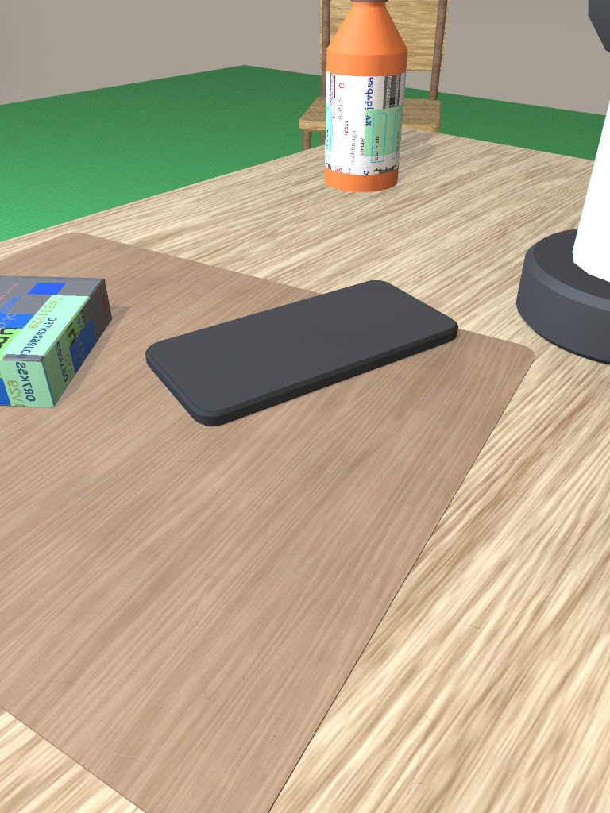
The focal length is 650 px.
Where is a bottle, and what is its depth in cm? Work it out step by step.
Pixel: (364, 100)
Opposite edges: (326, 95), (403, 96)
Apparent size = sqrt((403 - 326)**2 + (96 - 95)**2) = 77 px
Actual size ~ 6.5 cm
Distance from the camera = focal length * actual size / apparent size = 650 * 6.5 / 77 = 54.9 cm
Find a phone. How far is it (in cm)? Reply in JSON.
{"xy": [295, 349], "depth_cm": 33.5}
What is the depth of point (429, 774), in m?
0.17
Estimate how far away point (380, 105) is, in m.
0.54
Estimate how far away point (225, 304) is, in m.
0.40
